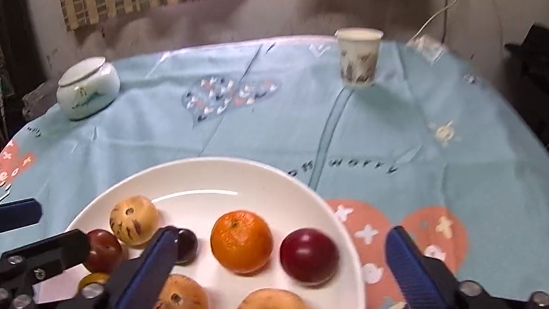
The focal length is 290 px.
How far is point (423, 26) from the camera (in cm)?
84.6
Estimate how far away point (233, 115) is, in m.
0.393
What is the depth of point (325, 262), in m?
0.173
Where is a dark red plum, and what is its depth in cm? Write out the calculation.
Position in the image: (309, 256)
Edge pixels: (293, 279), (326, 234)
Span in the image = sqrt((326 - 293)^2 + (279 - 234)^2) = 56 px
Real span ≈ 3.6 cm
Distance = focal length * real span / span in the image = 290 * 3.6 / 56 = 18.6 cm
